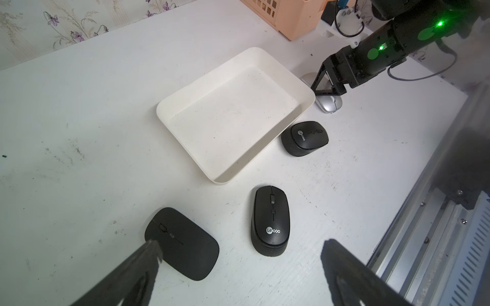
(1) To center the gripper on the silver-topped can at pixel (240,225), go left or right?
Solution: no silver-topped can in this image
